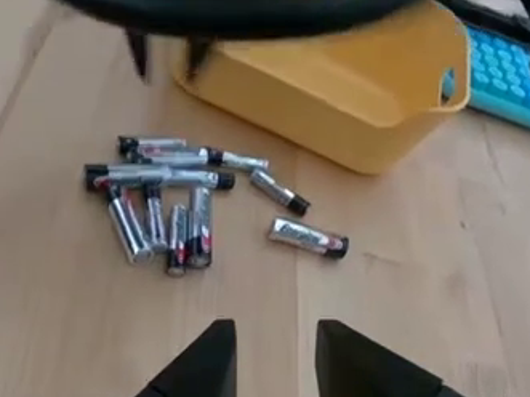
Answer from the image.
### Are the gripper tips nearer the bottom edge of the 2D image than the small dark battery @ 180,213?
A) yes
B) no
A) yes

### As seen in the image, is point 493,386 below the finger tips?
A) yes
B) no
A) yes

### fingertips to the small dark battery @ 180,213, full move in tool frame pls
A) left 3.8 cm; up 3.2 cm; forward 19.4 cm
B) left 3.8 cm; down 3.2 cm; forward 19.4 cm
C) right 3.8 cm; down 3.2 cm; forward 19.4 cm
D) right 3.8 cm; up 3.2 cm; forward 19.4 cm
B) left 3.8 cm; down 3.2 cm; forward 19.4 cm

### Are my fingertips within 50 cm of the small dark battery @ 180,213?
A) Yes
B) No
A) Yes

